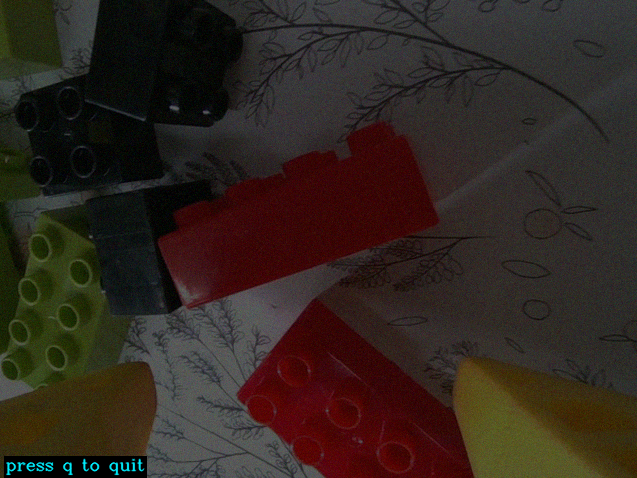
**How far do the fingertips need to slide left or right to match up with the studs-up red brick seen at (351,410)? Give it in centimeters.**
1.2 to the right

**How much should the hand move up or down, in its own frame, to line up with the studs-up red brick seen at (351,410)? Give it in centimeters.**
1.6 down

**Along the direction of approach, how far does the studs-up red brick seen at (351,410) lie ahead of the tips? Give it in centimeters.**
0.5

